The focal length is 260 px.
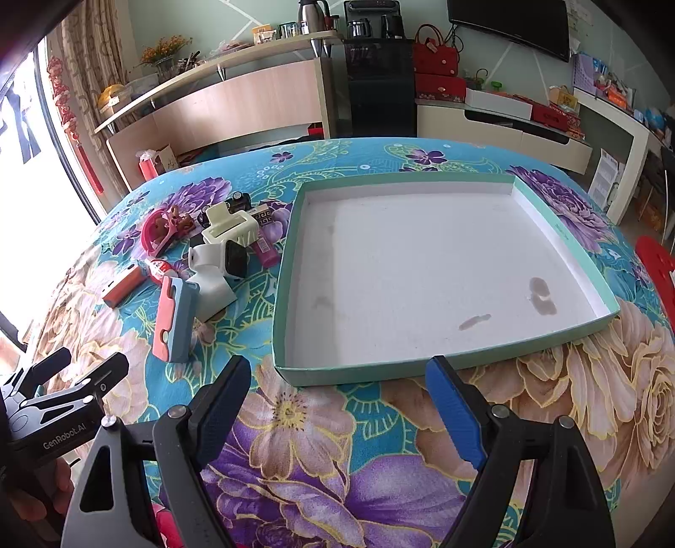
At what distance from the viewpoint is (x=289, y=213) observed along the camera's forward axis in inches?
12.11

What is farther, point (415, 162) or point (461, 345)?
point (415, 162)

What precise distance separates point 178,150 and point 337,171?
1.687 metres

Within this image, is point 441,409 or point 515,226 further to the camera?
point 515,226

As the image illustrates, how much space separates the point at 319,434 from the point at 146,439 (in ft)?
0.363

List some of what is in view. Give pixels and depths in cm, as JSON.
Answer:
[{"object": "tray", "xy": [418, 369], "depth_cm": 14.7}]

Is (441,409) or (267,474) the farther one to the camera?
(267,474)

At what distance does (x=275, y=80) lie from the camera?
3.429ft

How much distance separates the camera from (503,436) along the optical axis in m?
0.056

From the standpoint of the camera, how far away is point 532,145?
1015 mm

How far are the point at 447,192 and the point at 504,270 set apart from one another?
0.460 ft

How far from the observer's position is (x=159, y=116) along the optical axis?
1.124 metres

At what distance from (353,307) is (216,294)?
0.117 meters

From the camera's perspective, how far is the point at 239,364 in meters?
0.102

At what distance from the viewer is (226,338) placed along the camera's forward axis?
0.644 ft

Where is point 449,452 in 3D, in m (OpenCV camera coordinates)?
(0.069, 0.099, 0.123)

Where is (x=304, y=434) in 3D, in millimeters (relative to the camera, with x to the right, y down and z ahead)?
(-20, 91, 144)

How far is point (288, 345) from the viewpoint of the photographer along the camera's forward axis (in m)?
0.178
